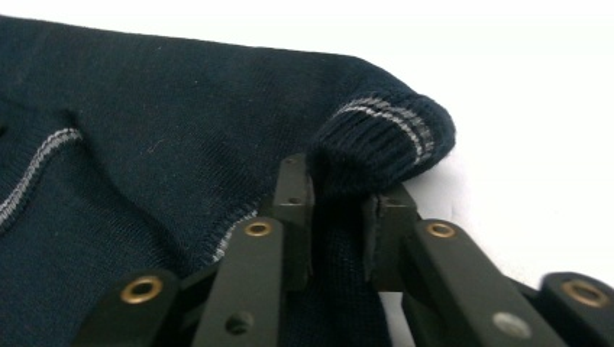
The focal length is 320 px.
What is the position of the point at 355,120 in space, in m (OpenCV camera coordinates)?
(0.015, -0.016, 0.095)

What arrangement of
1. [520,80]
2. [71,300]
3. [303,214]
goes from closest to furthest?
[303,214] < [71,300] < [520,80]

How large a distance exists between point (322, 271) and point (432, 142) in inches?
1.96

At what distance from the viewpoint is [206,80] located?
15.7 centimetres

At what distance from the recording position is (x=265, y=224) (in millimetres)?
74

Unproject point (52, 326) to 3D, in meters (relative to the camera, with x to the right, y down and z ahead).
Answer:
(-0.088, 0.053, 0.108)

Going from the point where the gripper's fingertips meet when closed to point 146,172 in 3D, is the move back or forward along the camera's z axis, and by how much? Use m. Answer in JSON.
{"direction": "forward", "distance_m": 0.026}

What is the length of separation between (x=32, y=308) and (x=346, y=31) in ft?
0.62

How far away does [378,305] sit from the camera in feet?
0.29

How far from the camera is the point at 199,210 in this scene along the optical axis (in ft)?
0.39

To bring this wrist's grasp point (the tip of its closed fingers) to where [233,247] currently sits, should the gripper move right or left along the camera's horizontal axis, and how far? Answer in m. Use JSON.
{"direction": "left", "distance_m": 0.024}

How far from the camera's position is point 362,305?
0.09 meters

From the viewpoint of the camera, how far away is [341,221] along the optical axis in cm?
9.7

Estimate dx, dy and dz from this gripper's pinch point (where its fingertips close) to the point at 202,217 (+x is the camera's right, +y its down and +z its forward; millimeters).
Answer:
(-47, 8, 3)

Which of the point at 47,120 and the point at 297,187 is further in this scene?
the point at 47,120

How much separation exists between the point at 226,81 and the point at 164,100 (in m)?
0.04

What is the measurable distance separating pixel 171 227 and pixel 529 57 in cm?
17.8

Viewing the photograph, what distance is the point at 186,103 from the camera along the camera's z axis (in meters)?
0.15

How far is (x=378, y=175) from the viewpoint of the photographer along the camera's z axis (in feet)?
0.29

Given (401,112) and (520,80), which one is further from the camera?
(520,80)

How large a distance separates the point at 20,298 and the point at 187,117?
0.10 metres

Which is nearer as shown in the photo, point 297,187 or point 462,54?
point 297,187

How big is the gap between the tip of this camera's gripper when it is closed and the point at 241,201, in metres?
0.03

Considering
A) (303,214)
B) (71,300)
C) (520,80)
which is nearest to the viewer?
(303,214)

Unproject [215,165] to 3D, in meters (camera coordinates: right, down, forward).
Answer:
(-0.037, -0.004, 0.128)

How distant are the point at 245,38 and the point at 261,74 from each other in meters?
0.06

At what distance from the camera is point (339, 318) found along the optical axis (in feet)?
0.29
